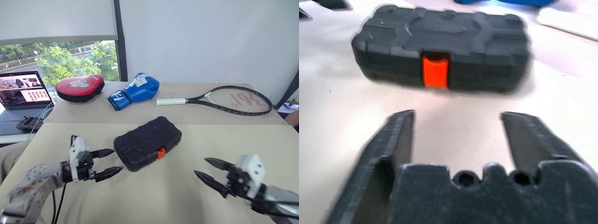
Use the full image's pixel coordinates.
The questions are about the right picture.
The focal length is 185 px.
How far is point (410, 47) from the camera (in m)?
0.198
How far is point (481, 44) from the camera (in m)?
0.202
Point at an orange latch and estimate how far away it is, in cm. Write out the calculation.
Pixel: (435, 71)
Endpoints: (434, 87), (435, 54)
Apparent size = √((435 - 434)² + (87 - 54)²) = 33 px
Actual size ≈ 3.8 cm
Distance = focal length · actual size / apparent size = 185 · 3.8 / 33 = 21.3 cm
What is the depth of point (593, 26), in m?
0.344
